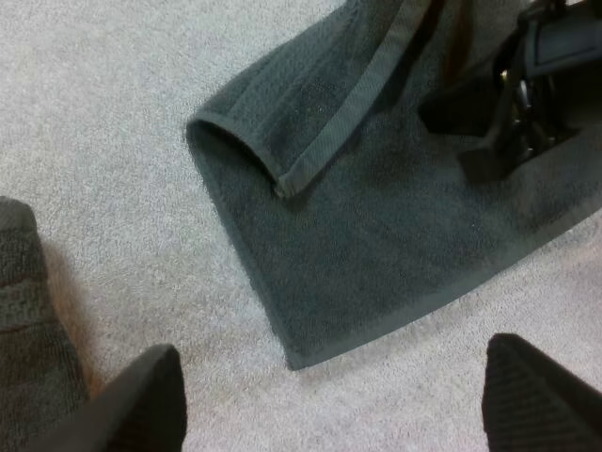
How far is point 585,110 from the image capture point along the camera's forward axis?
0.904ft

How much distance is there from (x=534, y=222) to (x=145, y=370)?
373 mm

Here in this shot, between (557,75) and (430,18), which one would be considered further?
(430,18)

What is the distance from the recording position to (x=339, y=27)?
15.83 inches

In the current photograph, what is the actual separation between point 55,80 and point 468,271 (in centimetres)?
30.0

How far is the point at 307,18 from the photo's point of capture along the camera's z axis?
1.332ft

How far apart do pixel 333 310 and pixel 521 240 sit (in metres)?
0.145

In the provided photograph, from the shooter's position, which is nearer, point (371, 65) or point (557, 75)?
point (557, 75)

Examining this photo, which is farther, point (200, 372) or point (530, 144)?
point (200, 372)

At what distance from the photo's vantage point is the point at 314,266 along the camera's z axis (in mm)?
380

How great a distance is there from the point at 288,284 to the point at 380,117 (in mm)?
133

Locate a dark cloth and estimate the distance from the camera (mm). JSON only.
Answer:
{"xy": [19, 321], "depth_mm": 311}

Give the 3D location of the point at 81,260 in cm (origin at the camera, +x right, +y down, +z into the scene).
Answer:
(-14.3, 1.5, 35.5)

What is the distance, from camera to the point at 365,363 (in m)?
0.377

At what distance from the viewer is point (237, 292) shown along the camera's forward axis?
14.54 inches

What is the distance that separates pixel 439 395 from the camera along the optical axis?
0.382 metres

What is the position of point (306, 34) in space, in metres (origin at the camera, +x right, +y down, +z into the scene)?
(-0.005, -0.139, 0.397)

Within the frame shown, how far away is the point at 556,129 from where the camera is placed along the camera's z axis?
290 millimetres
